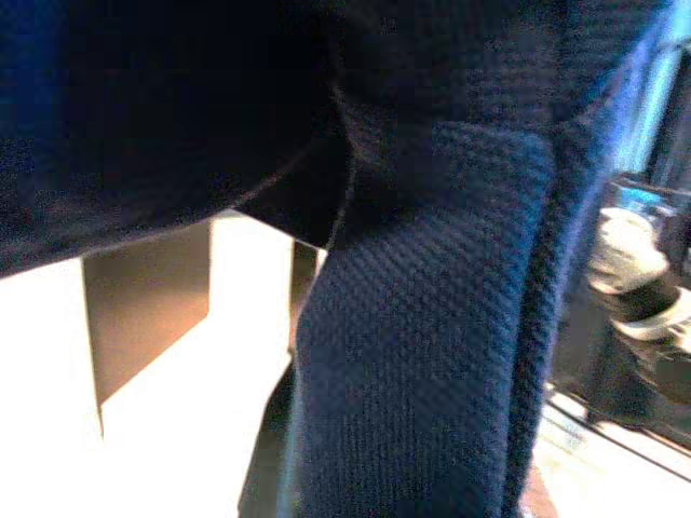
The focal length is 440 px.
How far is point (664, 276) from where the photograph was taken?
372mm

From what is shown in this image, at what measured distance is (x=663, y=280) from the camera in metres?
0.372

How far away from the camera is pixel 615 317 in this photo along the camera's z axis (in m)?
0.401

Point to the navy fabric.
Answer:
(433, 324)
